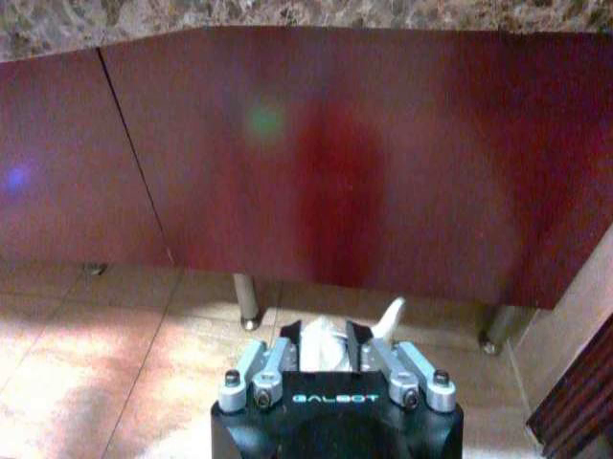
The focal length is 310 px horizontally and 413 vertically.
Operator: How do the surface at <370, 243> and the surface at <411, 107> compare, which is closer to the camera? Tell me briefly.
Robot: Should be the surface at <411, 107>.
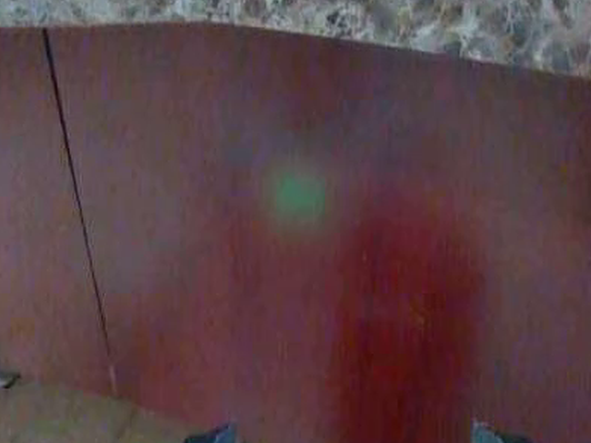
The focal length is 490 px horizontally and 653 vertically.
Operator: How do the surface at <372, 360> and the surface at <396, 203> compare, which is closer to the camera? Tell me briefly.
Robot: Should be the surface at <396, 203>.
